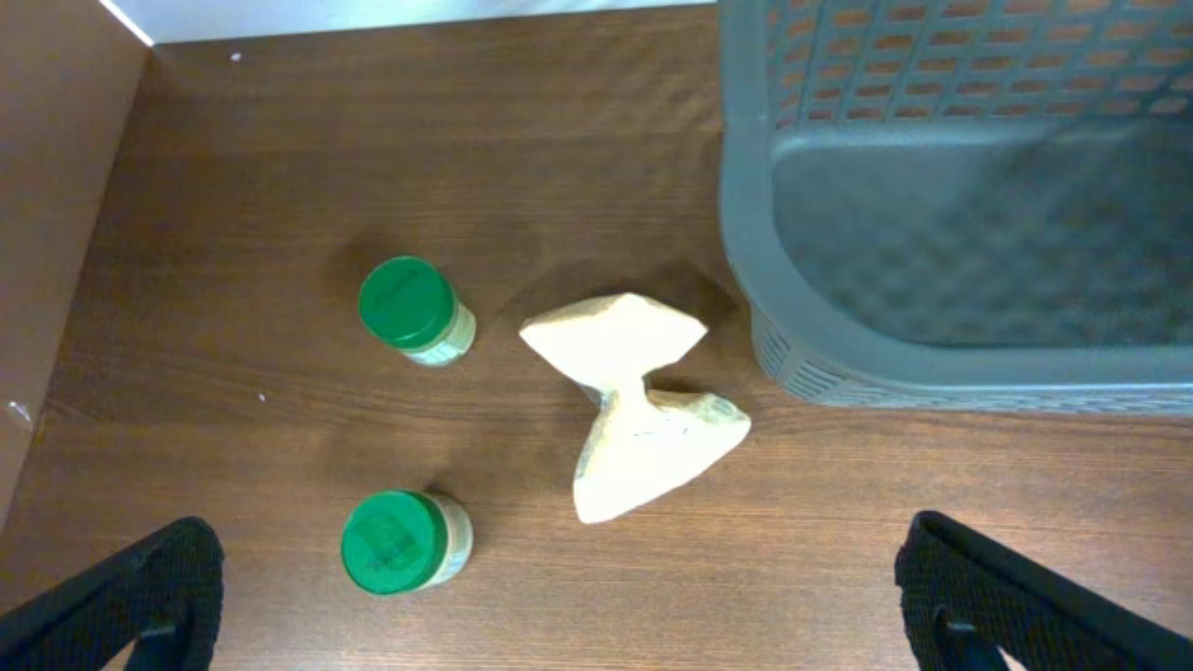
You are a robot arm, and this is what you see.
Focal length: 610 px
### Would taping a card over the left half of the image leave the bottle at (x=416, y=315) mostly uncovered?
no

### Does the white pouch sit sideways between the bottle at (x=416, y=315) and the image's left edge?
no

